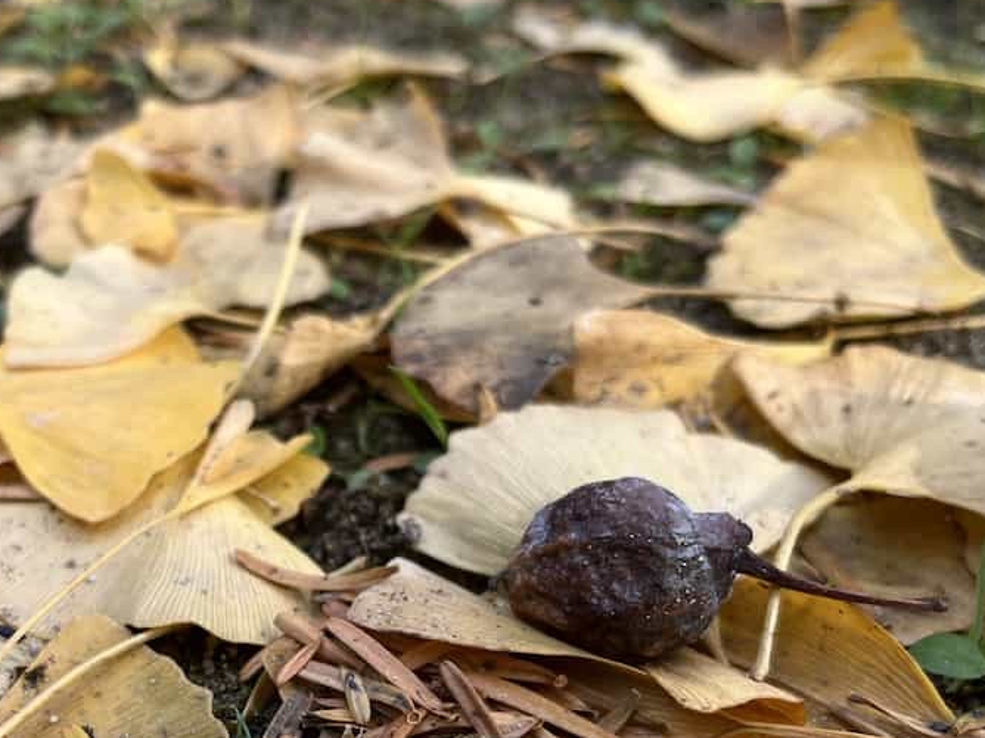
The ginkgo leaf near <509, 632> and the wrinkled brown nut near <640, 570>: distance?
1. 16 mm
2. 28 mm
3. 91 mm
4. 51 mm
1. 16 mm
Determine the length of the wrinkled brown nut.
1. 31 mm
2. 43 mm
2. 43 mm
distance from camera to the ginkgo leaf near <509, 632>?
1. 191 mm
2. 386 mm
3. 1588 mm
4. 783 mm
1. 191 mm
